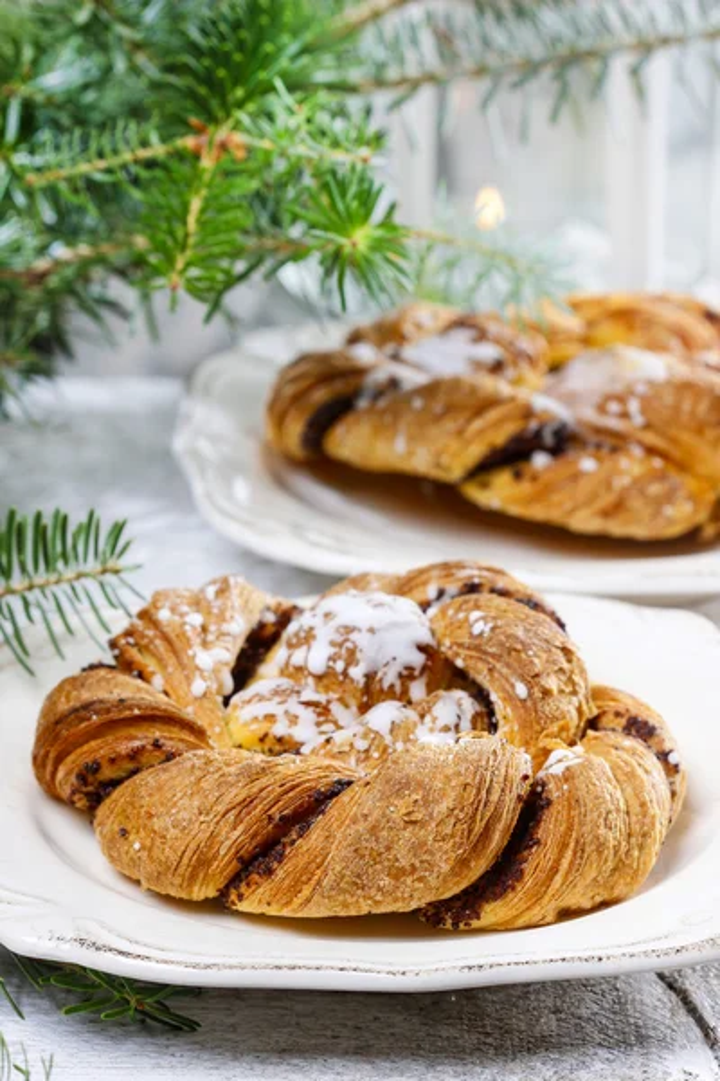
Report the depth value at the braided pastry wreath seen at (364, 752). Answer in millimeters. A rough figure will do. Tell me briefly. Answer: Close to 553 millimetres.
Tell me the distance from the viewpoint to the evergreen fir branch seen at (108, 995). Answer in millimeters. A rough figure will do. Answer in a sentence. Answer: I'd say 529 millimetres.
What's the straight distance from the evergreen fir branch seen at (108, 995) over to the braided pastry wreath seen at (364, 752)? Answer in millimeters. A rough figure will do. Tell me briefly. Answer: ~88 millimetres
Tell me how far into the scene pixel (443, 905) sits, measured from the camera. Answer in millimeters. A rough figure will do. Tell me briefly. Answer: Maybe 520 millimetres.
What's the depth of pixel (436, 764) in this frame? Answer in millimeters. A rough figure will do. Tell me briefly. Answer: Roughly 526 millimetres.
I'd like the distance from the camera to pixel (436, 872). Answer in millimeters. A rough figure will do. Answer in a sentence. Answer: I'd say 512 millimetres.
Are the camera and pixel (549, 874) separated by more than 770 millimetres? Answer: No
